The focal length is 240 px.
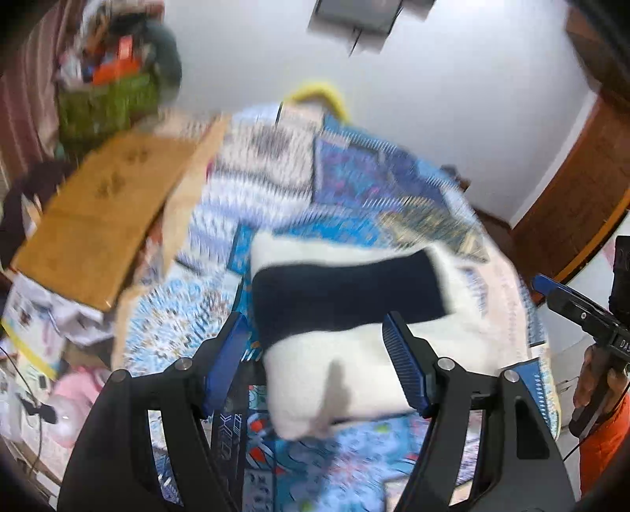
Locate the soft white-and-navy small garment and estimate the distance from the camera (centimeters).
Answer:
(347, 311), 20.4 centimeters

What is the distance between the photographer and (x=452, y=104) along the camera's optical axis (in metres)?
1.115

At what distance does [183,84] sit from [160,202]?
1.189 metres

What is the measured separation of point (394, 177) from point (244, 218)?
416mm

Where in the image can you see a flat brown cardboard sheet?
[106, 221]

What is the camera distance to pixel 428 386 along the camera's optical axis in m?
0.064

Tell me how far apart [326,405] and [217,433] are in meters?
0.133

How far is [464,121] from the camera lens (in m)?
1.195

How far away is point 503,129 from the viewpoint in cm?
117.3

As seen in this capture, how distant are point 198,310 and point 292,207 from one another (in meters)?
0.282

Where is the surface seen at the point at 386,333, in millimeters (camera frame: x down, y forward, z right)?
(38, 108, 34)

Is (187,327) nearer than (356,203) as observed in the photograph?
Yes

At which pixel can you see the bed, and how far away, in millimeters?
(394, 189), 553 millimeters

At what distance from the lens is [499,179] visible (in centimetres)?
150.3

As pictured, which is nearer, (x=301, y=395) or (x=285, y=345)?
(x=301, y=395)

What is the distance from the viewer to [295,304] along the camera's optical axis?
0.207m

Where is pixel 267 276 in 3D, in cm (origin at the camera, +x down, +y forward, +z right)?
(2.2, 23.8, -4.8)

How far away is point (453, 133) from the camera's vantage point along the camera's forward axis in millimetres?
1274

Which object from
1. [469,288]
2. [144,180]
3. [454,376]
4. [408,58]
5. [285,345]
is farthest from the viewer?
[408,58]

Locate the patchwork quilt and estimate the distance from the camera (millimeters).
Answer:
(354, 189), 514 millimeters

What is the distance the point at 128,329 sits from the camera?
195mm
